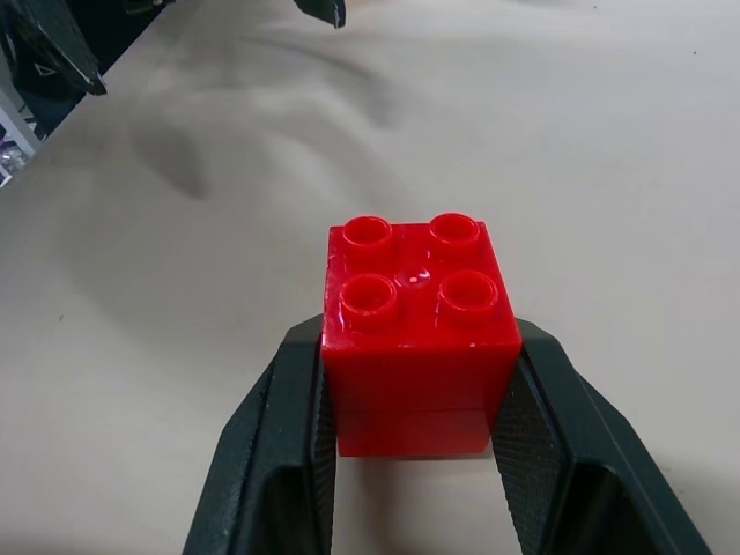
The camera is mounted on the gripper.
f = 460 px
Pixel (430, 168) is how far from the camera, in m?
Approximately 0.16 m.

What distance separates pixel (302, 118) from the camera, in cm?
Approximately 18 cm.

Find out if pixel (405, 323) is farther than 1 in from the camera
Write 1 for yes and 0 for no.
1

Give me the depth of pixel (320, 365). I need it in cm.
Approximately 7 cm.

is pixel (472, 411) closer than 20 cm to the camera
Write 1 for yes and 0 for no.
1

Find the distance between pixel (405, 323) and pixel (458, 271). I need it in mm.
Approximately 16 mm.

